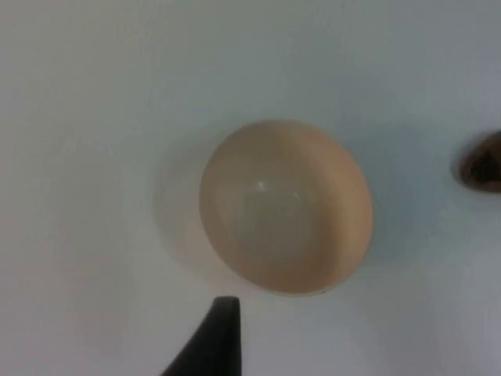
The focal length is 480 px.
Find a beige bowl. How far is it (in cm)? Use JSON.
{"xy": [286, 205], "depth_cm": 44.9}
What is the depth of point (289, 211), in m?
0.448
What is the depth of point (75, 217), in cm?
39.8
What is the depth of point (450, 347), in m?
0.448
